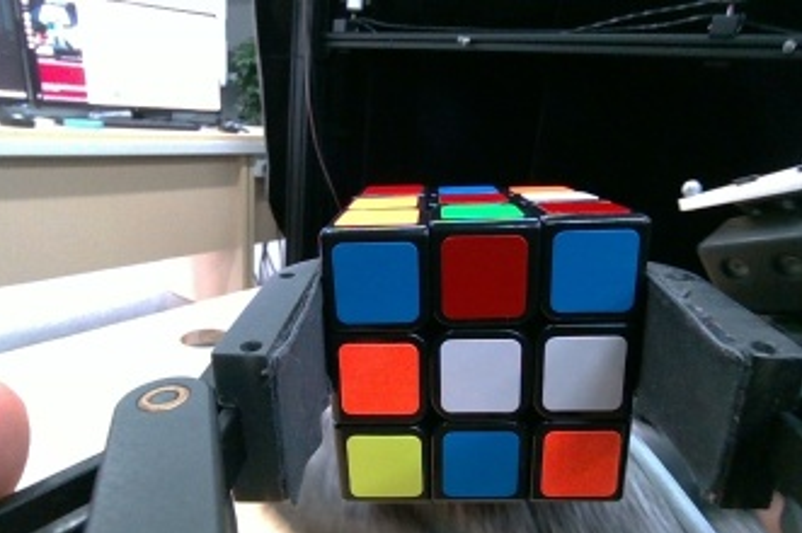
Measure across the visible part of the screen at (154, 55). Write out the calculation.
Actual size ~ 66.2 cm
Opposite edges: (30, 55), (224, 55)
Apparent size = 224 - 30 = 194 px
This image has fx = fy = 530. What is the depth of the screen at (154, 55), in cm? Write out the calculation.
Distance = focal length * actual size / apparent size = 530 * 66.2 / 194 = 180.9 cm
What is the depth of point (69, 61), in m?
1.697
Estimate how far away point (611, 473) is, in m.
0.105
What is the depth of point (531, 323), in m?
0.096
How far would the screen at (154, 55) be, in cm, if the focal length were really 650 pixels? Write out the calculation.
Distance = focal length * actual size / apparent size = 650 * 66.2 / 194 = 221.8 cm
